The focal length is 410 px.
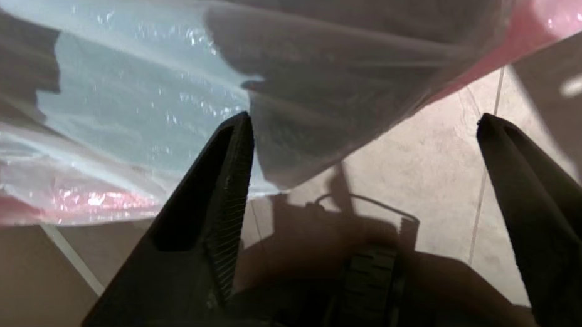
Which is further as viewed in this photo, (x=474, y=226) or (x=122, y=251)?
(x=122, y=251)

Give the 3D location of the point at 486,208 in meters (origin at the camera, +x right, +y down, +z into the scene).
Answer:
(0.230, 0.053, 0.453)

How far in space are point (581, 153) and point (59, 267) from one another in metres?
0.917

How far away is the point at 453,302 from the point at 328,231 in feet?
0.678

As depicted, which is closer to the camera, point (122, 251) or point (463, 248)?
point (463, 248)

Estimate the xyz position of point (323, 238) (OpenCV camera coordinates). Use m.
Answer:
(0.049, 0.107, 0.586)

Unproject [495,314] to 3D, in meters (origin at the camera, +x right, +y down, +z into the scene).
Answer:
(0.290, 0.215, 0.550)

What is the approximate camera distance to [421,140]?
1.414ft

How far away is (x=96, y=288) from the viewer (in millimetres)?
930

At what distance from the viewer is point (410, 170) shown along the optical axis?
18.14 inches

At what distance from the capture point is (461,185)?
17.59 inches

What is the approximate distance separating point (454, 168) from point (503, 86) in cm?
11.1

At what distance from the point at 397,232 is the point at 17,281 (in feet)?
2.244

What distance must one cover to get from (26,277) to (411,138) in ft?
2.461

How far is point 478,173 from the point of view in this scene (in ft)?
1.407

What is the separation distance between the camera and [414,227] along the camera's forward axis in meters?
0.511

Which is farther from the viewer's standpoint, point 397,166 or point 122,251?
point 122,251

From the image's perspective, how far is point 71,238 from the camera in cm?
83.5

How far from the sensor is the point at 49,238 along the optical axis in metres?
0.844

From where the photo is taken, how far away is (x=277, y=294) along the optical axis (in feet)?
1.983
